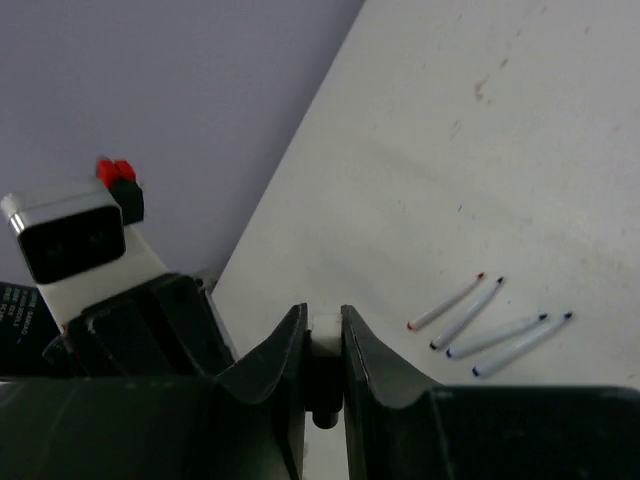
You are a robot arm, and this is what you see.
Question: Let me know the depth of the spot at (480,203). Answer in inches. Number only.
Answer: 14.2

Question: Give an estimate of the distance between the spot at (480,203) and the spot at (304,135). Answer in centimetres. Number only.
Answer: 34.4

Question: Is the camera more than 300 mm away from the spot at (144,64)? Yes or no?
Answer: yes

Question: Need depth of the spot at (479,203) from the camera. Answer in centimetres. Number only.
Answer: 36.1

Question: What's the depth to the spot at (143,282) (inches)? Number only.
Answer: 8.2

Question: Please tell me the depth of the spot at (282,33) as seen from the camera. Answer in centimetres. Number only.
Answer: 59.8

